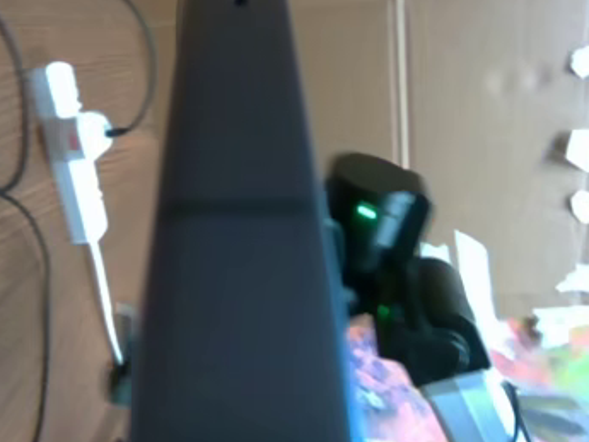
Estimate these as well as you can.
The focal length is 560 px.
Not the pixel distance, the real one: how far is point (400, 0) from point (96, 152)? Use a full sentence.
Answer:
Taking depth into account, point (400, 0) and point (96, 152) are 57.0 cm apart.
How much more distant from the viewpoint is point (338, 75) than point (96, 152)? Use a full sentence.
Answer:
Along the optical axis, point (338, 75) is offset behind point (96, 152) by 34.9 cm.
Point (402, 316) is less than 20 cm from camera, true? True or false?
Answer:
false
